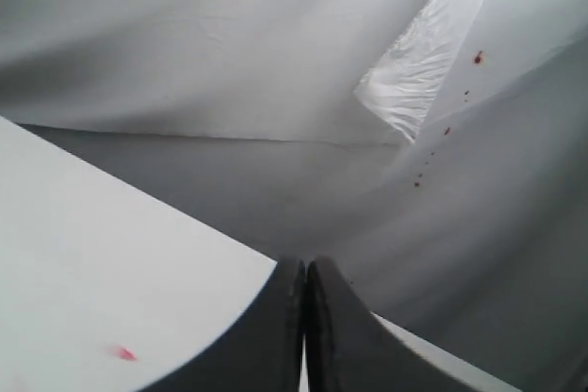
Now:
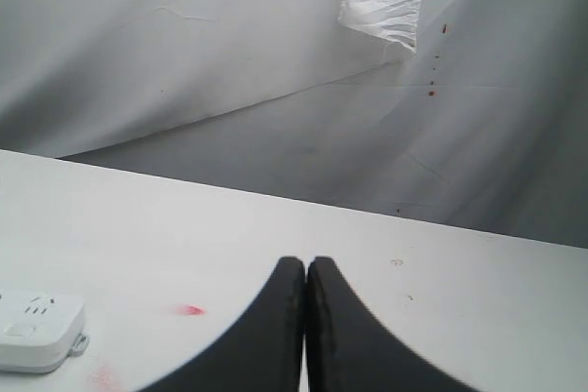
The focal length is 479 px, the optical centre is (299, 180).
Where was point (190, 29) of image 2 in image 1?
[212, 51]
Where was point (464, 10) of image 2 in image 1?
[470, 121]
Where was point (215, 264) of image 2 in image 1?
[163, 305]
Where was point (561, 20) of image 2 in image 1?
[553, 160]
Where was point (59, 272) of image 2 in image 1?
[4, 270]
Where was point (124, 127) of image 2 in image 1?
[115, 119]
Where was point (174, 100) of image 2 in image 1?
[173, 110]
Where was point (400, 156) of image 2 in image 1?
[370, 232]
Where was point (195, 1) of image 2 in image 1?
[225, 27]
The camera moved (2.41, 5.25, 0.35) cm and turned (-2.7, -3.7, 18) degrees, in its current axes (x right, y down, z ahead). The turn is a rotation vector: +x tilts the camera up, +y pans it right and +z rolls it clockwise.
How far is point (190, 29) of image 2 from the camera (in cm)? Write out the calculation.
In image 1: (212, 51)
Lens distortion: small
Without the rotation = (212, 51) rotated by (2.7, 3.7, -18) degrees = (203, 57)
Disparity in y = 57 − 29 = 28 px
Pixels from centre = 57 − 180 = -123 px
Depth = (focal length × move down − pixels from centre × move ahead) / disparity = (479 × 5.25 − (-123) × 0.35) / 28 = (2514.75 − (-43.05)) / 28 = 2557.8 / 28 = 91.4 cm
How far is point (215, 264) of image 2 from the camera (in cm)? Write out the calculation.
In image 1: (163, 305)
Lens distortion: small
Without the rotation = (163, 305) rotated by (2.7, 3.7, -18) degrees = (237, 310)
Disparity in y = 310 − 264 = 46 px
Pixels from centre = 310 − 180 = 130 px
Depth = (focal length × move down − pixels from centre × move ahead) / disparity = (479 × 5.25 − 130 × 0.35) / 46 = (2514.75 − 45.5) / 46 = 2469.25 / 46 = 53.7 cm
